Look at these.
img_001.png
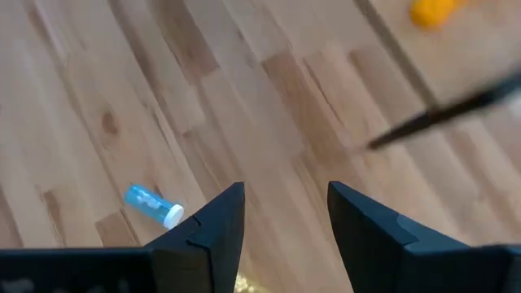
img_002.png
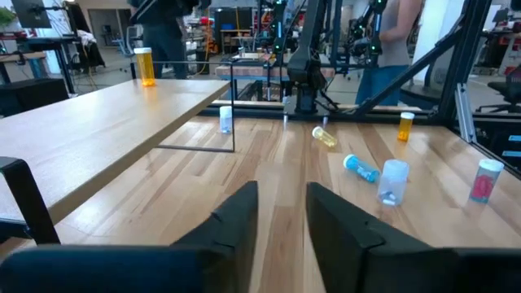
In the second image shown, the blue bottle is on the right.
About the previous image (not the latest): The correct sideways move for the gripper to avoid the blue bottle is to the right.
